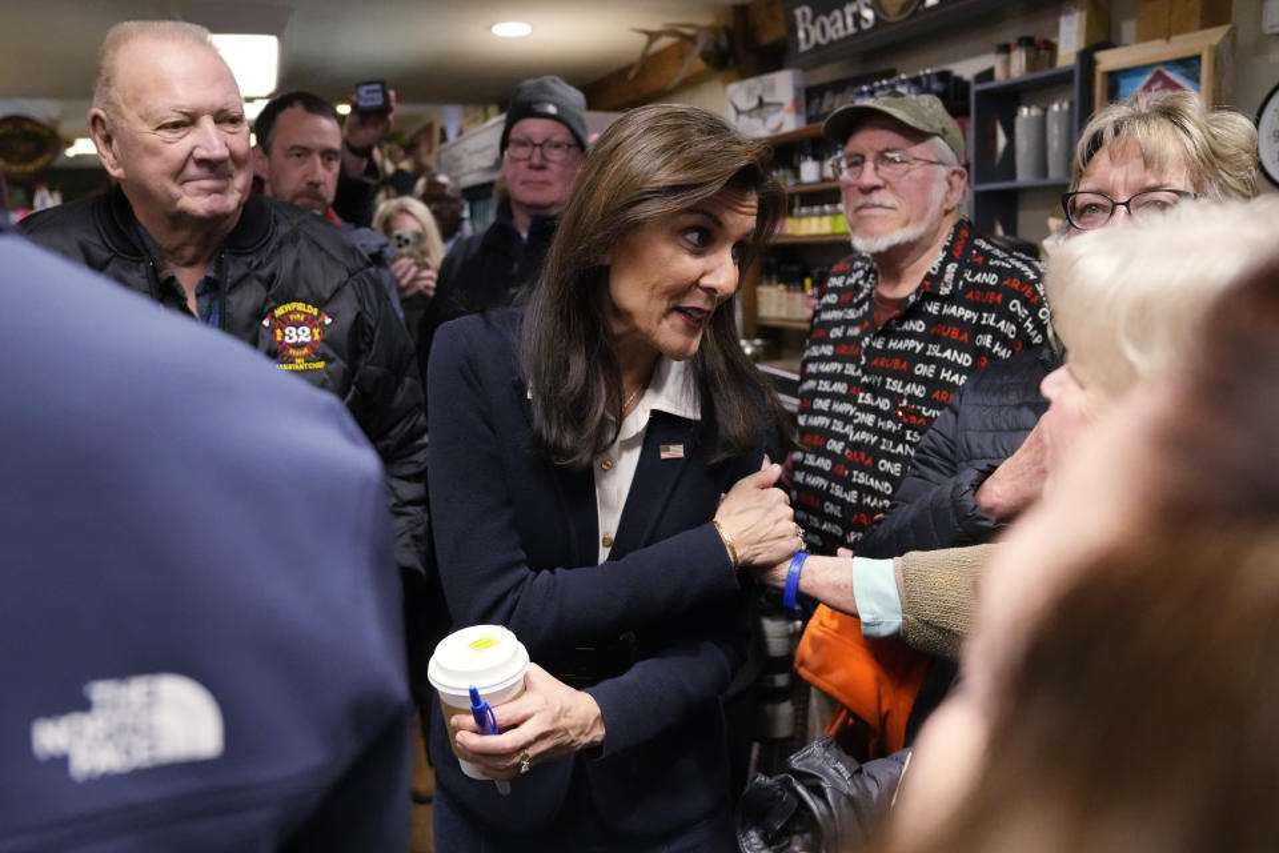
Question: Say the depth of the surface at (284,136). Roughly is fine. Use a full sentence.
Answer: Along the camera's viewing axis, the surface at (284,136) is 2.28 meters out.

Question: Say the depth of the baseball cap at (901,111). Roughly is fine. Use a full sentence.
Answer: Along the camera's viewing axis, the baseball cap at (901,111) is 1.90 meters out.

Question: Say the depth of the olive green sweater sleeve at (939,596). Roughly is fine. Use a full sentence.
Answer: Along the camera's viewing axis, the olive green sweater sleeve at (939,596) is 1.19 meters out.

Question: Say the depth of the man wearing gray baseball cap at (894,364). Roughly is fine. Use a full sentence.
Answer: Along the camera's viewing axis, the man wearing gray baseball cap at (894,364) is 1.77 meters out.

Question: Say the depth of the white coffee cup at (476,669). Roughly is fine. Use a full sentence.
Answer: Along the camera's viewing axis, the white coffee cup at (476,669) is 1.06 meters out.

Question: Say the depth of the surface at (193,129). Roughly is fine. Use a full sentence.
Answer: Along the camera's viewing axis, the surface at (193,129) is 1.53 meters out.

